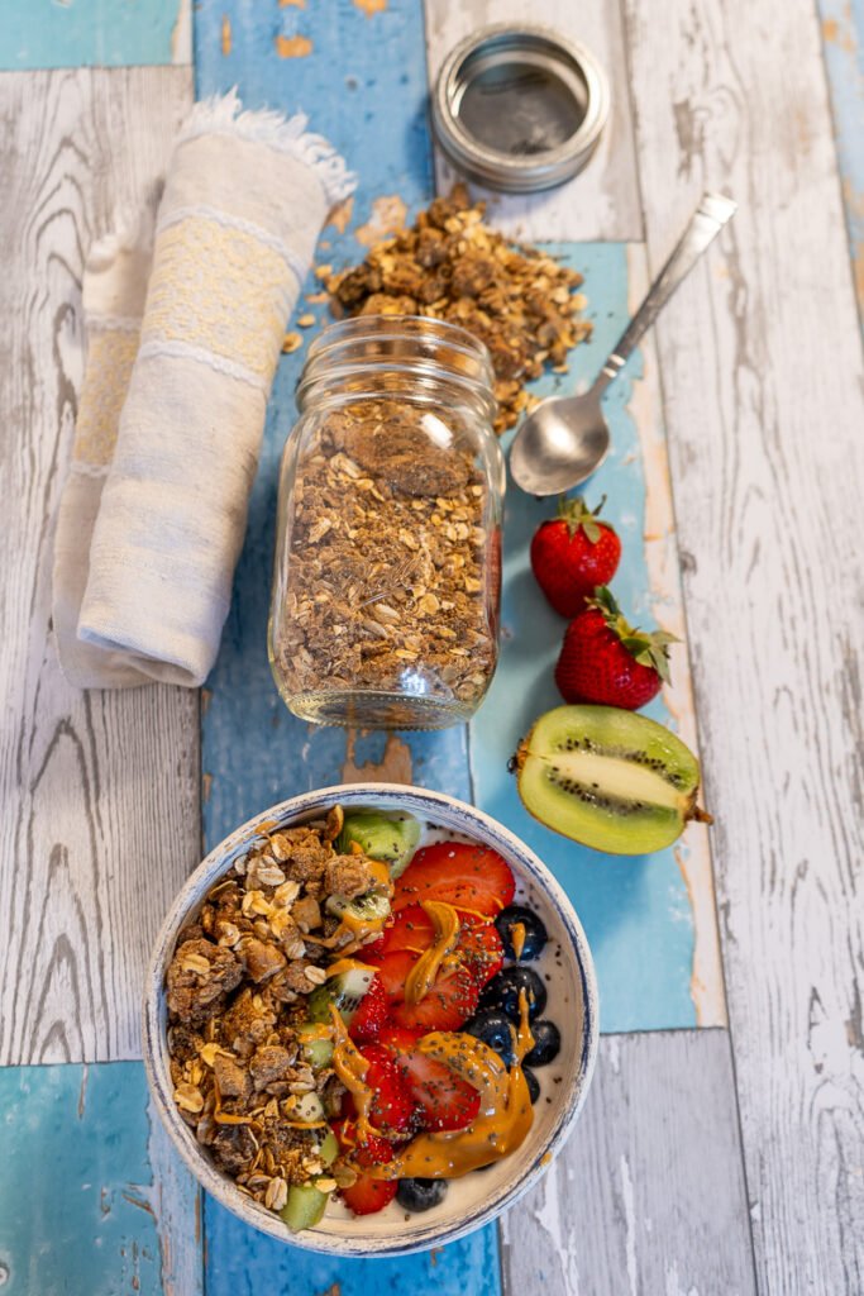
Operator: Depth to the rolled linen towel at pixel <200, 390>, please. I need it in cm. Answer in JSON.
Robot: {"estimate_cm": 55.8}
Operator: How long is the glass jar at pixel <388, 529>, as best you can tell, in cm? Answer in JSON.
Robot: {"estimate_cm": 13.5}
Operator: The rolled linen towel at pixel <200, 390> length, in cm? Answer in JSON.
Robot: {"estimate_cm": 20.5}
Operator: Grasp planning: width of the ceramic bowl at pixel <554, 1078>, in cm? Answer in JSON.
Robot: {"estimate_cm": 14.6}
Operator: What gripper opening do I need for the glass jar at pixel <388, 529>, in cm? Answer in JSON.
Robot: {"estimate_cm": 7.2}
Operator: Checking: how far is the glass jar at pixel <388, 529> from my camera right now, in cm? Answer in JSON.
Robot: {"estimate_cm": 51.9}
